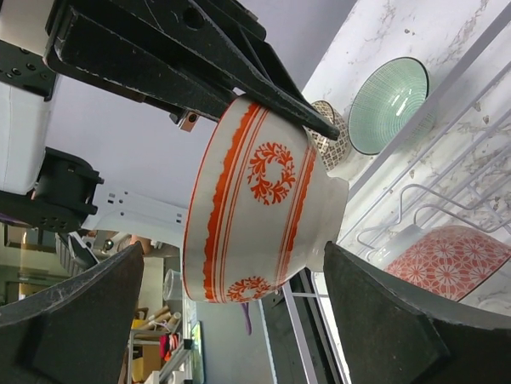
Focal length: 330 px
### Straight-line distance from the fingertips of the gripper to the orange-and-white patterned bowl seen at (266, 212): greater than 60 millimeters?
A. Yes
B. No
B

### Please say which way the green bowl seen at (388, 98) must be moved horizontally for it to be centred in this photo.
A. left
B. right
A

### Looking at the picture, are the fingertips to the right or to the left of the red flowered bowl seen at (455, 257)?
A. right
B. left
B

### To get to the green bowl seen at (388, 98), does the orange-and-white patterned bowl seen at (266, 212) need to travel up or down in the frame?
A. up
B. down
A

### vertically in the picture, does the red flowered bowl seen at (455, 257) go down or up to reach the green bowl seen at (388, 98)?
A. down
B. up
B

### Would carrying the red flowered bowl seen at (455, 257) to the orange-and-white patterned bowl seen at (266, 212) move it farther from the camera or closer to the camera?
A. farther
B. closer
B

### Is the green bowl seen at (388, 98) positioned nearer to the camera than the orange-and-white patterned bowl seen at (266, 212), or farther away from it? Pick closer or farther.
A. farther
B. closer
A

